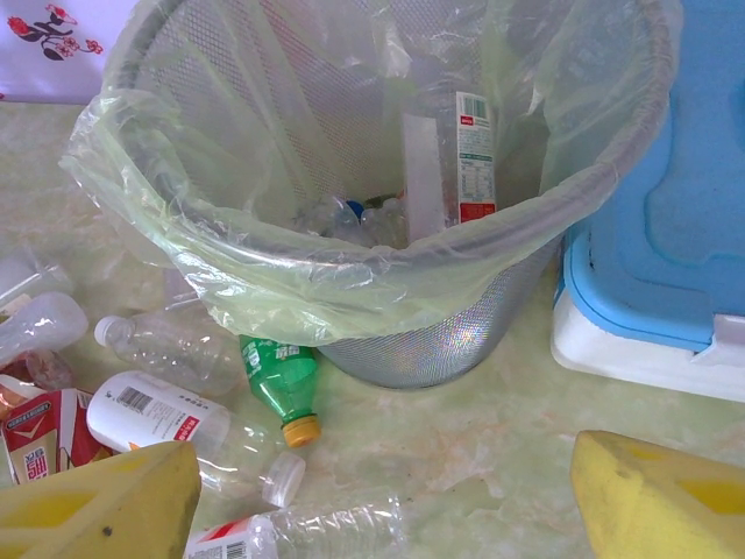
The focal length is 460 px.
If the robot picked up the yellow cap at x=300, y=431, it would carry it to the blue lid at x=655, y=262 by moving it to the right in the frame.
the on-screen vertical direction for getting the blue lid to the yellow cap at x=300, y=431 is down
